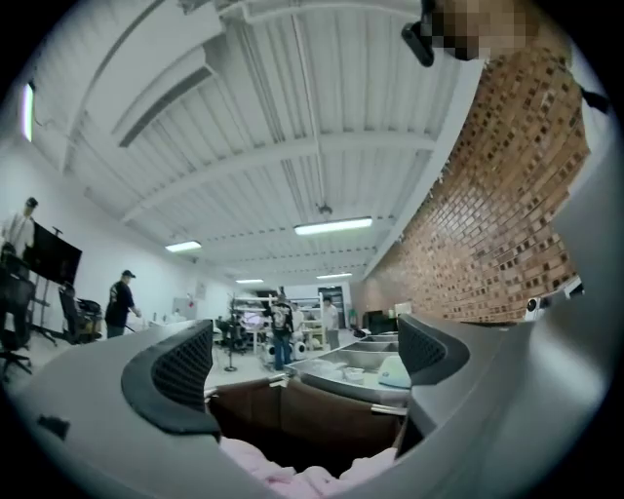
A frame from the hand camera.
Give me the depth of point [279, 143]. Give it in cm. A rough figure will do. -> ~139 cm
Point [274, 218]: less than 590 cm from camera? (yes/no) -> Yes
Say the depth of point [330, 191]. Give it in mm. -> ~2125 mm
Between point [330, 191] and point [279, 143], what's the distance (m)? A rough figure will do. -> ~1.01 m
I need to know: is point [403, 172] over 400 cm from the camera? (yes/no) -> No
